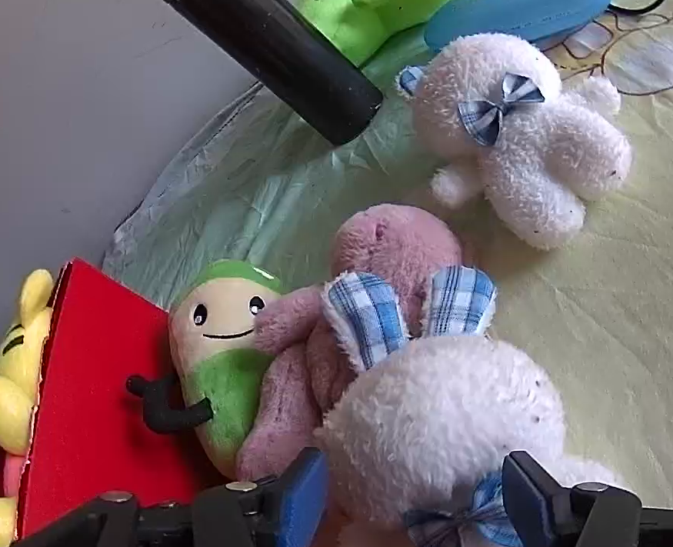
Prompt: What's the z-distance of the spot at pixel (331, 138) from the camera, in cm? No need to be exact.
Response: About 45 centimeters.

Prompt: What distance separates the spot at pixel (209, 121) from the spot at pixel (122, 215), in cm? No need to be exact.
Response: 20 centimeters

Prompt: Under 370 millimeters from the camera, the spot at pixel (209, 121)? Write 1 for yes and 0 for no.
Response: 0

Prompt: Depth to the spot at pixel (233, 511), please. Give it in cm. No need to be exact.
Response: 9 centimeters, roughly.

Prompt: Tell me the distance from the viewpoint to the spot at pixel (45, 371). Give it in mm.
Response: Close to 268 millimeters.

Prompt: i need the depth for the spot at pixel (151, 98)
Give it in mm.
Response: Estimated at 670 millimeters.

